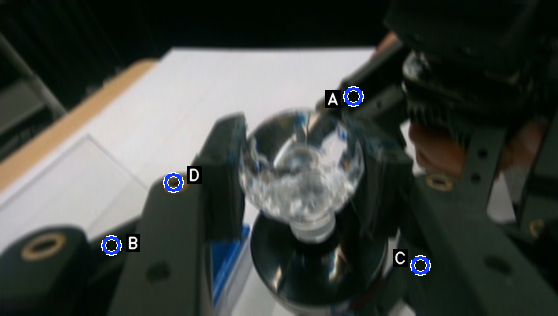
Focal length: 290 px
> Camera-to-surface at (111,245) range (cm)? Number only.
7.2
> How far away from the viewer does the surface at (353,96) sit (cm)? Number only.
14.9
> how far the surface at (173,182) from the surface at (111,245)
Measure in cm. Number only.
2.2
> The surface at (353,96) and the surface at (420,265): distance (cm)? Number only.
9.7
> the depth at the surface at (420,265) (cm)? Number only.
7.2
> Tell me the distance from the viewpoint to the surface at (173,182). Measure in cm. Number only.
8.1
